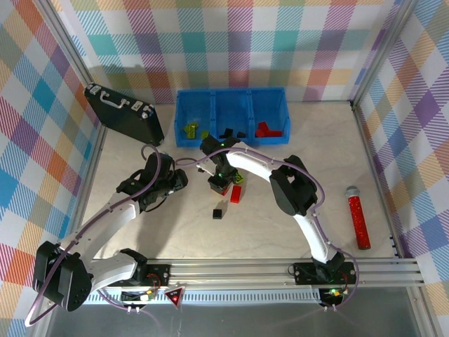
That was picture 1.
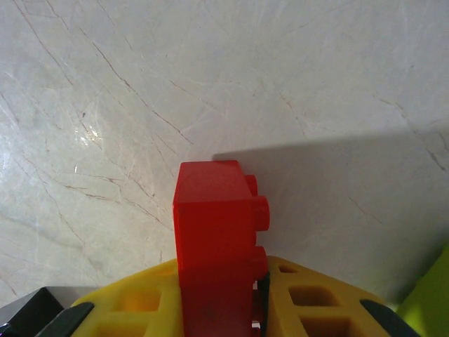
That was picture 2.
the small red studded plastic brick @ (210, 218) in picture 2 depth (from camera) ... 6.5 centimeters.
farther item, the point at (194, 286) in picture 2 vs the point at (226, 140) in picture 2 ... The point at (226, 140) in picture 2.
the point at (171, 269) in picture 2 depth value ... 8.2 centimeters.
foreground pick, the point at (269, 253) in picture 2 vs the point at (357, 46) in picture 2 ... The point at (357, 46) in picture 2.
